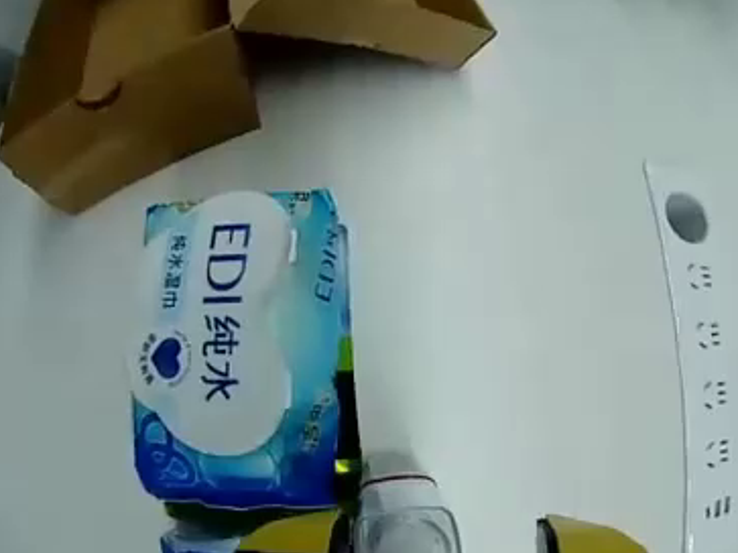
Please identify which of the spot at pixel (436, 173) and the spot at pixel (641, 11) is nearest the camera.
[A] the spot at pixel (641, 11)
[B] the spot at pixel (436, 173)
Answer: B
Please identify which of the spot at pixel (175, 120) and the spot at pixel (590, 19) is nearest the camera.
[A] the spot at pixel (590, 19)
[B] the spot at pixel (175, 120)
Answer: B
Please identify which of the spot at pixel (332, 86) and the spot at pixel (318, 401) is nearest the camera.
[A] the spot at pixel (332, 86)
[B] the spot at pixel (318, 401)
Answer: B
